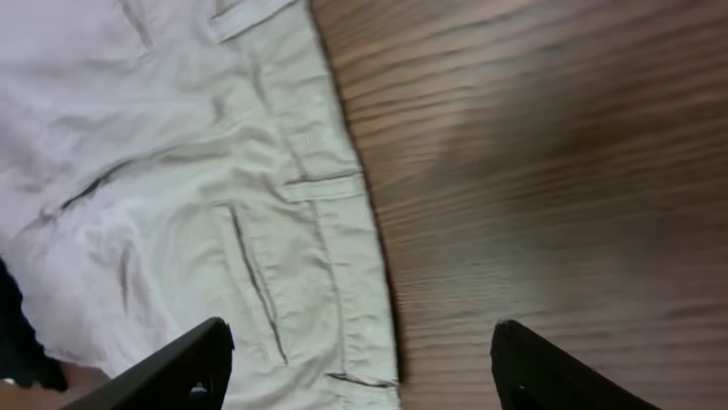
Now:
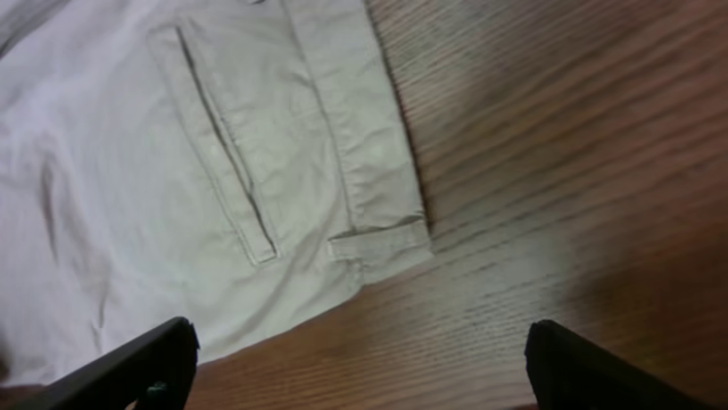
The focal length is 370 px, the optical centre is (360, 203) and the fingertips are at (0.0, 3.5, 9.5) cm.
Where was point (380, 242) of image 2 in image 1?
[361, 392]
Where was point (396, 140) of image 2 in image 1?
[384, 328]
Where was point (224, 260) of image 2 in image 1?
[247, 359]
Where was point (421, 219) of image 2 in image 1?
[394, 386]
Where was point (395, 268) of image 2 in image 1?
out of view
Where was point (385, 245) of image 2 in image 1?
[365, 395]
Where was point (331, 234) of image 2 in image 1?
[328, 371]
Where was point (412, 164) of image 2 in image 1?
[393, 346]
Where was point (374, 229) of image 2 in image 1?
[359, 382]
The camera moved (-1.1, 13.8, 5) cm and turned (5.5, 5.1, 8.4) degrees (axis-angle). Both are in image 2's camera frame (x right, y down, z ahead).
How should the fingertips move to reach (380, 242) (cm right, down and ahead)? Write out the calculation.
In image 1: (361, 392)
Lens distortion: small
With the camera's turn undone = (361, 392) rotated by (-5.5, -5.1, -8.4) degrees = (359, 439)
Parallax in y = 439 - 242 = 197 px
Pixels from centre = 439 - 203 = 236 px
Depth = (focal length * move down - pixels from centre * move ahead) / parallax = (370 * 13.8 - 236 * 5) / 197 = (5106 - 1180) / 197 = 3926 / 197 = 19.9 cm
Right of the camera = (x - centre x) * depth / focal length = (380 - 360) * 19.9 / 370 = 1.1 cm
Down from the camera = (y - centre y) * depth / focal length = (242 - 203) * 19.9 / 370 = 2.1 cm
From the fingertips = (right, down, depth) - fingertips = (1.1, 2.1, 19.9) - (0.0, 3.5, 9.5) = (1.1, -1.4, 10.4) cm
Would closing now pinch that exact spot? no
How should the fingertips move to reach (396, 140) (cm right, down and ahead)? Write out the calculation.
In image 1: (384, 328)
Lens distortion: small
With the camera's turn undone = (384, 328) rotated by (-5.5, -5.1, -8.4) degrees = (373, 366)
Parallax in y = 366 - 140 = 226 px
Pixels from centre = 366 - 203 = 163 px
Depth = (focal length * move down - pixels from centre * move ahead) / parallax = (370 * 13.8 - 163 * 5) / 226 = (5106 - 815) / 226 = 4291 / 226 = 19.0 cm
Right of the camera = (x - centre x) * depth / focal length = (396 - 360) * 19.0 / 370 = 1.8 cm
Down from the camera = (y - centre y) * depth / focal length = (140 - 203) * 19.0 / 370 = -3.2 cm
From the fingertips = (right, down, depth) - fingertips = (1.8, -3.2, 19.0) - (0.0, 3.5, 9.5) = (1.8, -6.7, 9.5) cm
Would closing now pinch that exact spot? no
